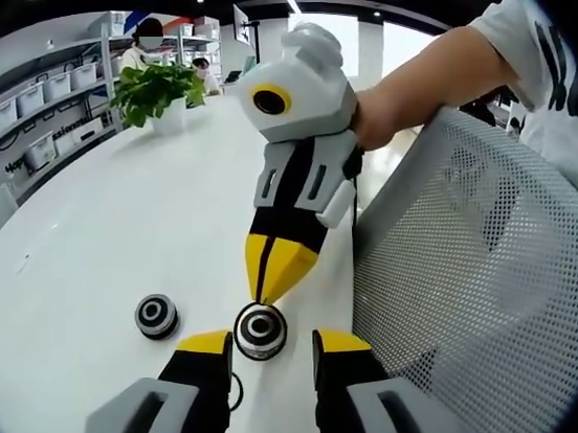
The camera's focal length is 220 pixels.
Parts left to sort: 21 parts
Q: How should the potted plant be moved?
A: Hold it by the pot and keep it upright so the leaves and stems aren't damaged.
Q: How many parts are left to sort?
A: 21 parts
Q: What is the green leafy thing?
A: It is a plant in a white pot.
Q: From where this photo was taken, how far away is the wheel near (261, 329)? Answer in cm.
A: 15.2 centimetres.
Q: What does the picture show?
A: A person's arm works a handheld gripper with yellow tips over one of two small round black-and-silver parts on a white table, with a mesh surface at the right and a potted plant and shelves behind.
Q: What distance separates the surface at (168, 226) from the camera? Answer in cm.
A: 27.8 centimetres.
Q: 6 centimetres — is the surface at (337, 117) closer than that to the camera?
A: No.
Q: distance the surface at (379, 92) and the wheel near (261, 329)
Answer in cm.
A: 23.5 centimetres.
